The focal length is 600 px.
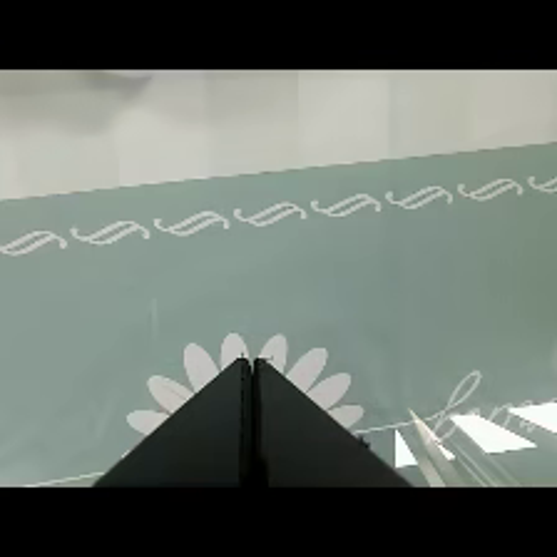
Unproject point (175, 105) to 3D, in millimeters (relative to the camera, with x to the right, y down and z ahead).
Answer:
(-35, -75, 246)

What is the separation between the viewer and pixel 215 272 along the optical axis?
268 millimetres

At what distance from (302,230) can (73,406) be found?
0.132 metres

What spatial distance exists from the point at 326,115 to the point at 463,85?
0.209 feet

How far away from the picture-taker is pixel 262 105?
9.92 inches

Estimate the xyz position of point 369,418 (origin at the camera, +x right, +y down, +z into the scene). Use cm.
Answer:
(5.5, 6.6, 30.0)

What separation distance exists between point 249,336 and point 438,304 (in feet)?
0.308

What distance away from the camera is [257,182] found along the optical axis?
0.855 ft

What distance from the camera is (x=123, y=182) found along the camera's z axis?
0.822ft

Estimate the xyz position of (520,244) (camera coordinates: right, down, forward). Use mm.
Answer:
(127, -21, 291)

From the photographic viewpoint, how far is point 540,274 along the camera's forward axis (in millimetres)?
297

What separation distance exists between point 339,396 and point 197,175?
127mm

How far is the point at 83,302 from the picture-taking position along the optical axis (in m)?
0.261

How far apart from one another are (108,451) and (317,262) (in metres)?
0.132

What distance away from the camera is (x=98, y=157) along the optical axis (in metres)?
0.246

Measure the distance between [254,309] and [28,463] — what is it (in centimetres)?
12.7

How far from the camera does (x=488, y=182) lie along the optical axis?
11.00 inches

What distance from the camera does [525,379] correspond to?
1.018ft
